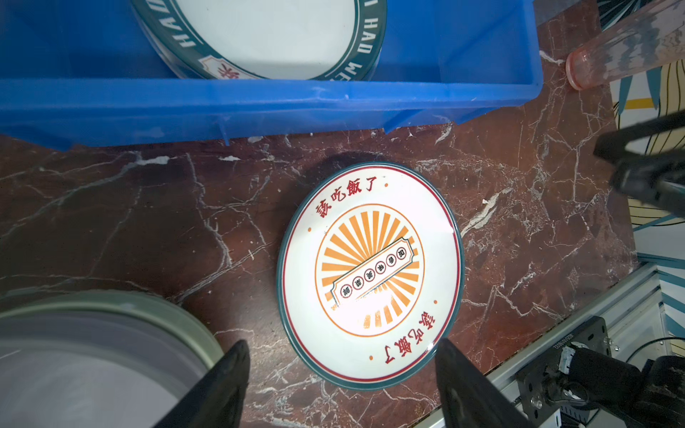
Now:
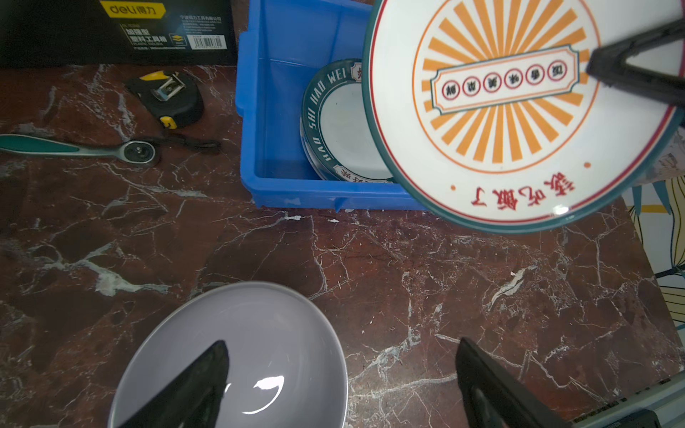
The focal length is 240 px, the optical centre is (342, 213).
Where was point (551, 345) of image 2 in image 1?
[519, 274]
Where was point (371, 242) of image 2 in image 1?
[296, 185]
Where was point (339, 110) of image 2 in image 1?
out of view
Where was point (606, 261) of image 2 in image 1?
[583, 172]
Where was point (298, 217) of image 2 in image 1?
[163, 159]
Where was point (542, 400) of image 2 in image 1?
[504, 332]
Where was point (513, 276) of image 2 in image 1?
[484, 204]
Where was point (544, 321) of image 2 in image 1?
[514, 251]
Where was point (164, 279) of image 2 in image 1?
out of view
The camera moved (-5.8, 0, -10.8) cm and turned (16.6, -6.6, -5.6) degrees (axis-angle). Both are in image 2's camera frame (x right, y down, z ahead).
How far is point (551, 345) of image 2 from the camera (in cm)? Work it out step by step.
Same point in image 1: (519, 274)
Lens distortion: small, but non-square pixels can throw off triangulation
Depth by eye ≈ 37.0 cm
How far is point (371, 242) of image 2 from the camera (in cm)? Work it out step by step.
Same point in image 1: (296, 185)
Lens distortion: small
With the camera's turn undone = (296, 185) rotated by (-16.6, 6.6, 5.6) degrees = (324, 252)
Shift in x = 324 - 371 = -47 px
Pixels from centre = 324 - 342 = -18 px
Depth = (focal length × move right - pixels from centre × move ahead) / shift = (240 × (-5.8) - (-18) × (-10.8)) / (-47) = (-1392 - 194.4) / (-47) = -1586.4 / (-47) = 33.8 cm
